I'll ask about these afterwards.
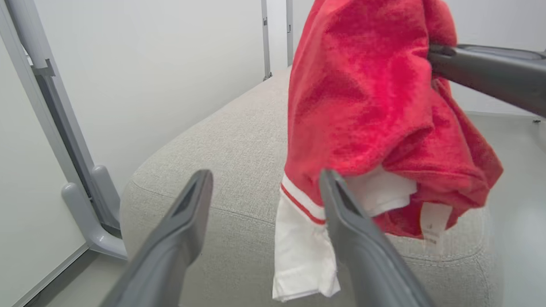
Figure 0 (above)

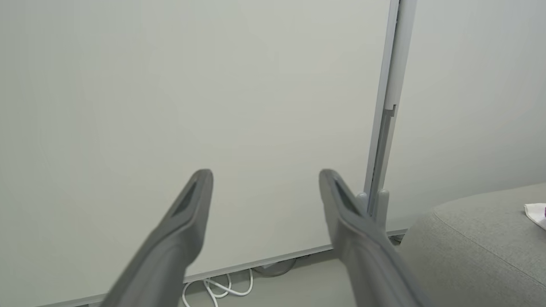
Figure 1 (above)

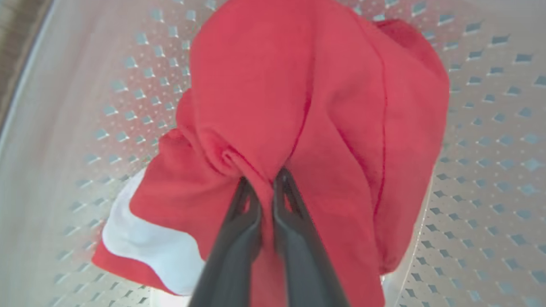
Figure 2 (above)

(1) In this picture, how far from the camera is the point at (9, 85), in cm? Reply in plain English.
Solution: Close to 10.6 cm.
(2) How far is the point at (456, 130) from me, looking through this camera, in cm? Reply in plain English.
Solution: 15.3 cm.
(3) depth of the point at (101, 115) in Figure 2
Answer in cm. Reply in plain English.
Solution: Looks like 15.2 cm.
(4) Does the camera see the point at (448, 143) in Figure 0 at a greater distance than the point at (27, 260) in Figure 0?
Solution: Nope
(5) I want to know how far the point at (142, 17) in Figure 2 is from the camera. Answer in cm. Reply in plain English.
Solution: About 13.6 cm.
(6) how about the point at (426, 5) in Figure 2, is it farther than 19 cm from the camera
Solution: Nope
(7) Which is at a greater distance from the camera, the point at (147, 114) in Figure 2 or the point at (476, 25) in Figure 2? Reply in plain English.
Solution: It's the point at (147, 114) in Figure 2.
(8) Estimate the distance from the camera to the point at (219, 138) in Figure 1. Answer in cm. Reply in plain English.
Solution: Around 64.2 cm.
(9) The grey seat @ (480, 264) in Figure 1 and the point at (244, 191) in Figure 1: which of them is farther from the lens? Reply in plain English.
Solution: The more distant is the point at (244, 191) in Figure 1.
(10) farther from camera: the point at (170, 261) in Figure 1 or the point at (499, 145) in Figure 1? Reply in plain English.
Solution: The point at (499, 145) in Figure 1 is farther.
